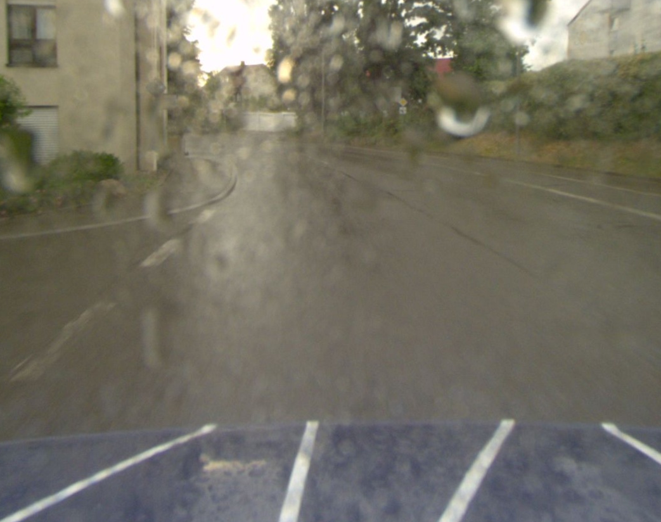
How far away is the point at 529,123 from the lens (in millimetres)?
23960

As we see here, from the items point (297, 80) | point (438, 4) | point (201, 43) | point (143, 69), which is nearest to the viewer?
point (143, 69)

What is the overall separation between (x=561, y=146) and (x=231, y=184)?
1201 centimetres

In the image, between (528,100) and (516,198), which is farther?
(528,100)

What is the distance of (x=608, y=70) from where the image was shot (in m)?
16.7

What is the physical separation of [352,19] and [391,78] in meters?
5.68

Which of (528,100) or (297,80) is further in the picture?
(297,80)

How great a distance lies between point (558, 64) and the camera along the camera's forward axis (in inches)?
813

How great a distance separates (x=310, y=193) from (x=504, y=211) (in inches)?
204

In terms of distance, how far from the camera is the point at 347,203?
476 inches

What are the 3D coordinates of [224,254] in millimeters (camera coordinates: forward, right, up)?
(7765, -1412, 118)

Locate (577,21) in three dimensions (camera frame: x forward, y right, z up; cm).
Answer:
(5169, 2343, 2241)

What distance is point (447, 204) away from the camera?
11.6 meters

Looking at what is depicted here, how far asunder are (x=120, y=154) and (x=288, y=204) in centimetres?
519

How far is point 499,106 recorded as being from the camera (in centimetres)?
2776

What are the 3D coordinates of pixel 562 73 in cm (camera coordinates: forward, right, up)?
(1943, 810, 651)

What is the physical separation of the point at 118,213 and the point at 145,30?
334 inches

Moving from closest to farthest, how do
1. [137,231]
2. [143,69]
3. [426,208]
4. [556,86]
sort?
1. [137,231]
2. [426,208]
3. [143,69]
4. [556,86]

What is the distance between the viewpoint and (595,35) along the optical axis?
48933 mm

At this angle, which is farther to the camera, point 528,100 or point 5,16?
point 528,100

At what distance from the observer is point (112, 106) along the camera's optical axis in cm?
1394

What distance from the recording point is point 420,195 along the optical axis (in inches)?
520

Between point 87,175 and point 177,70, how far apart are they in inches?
900
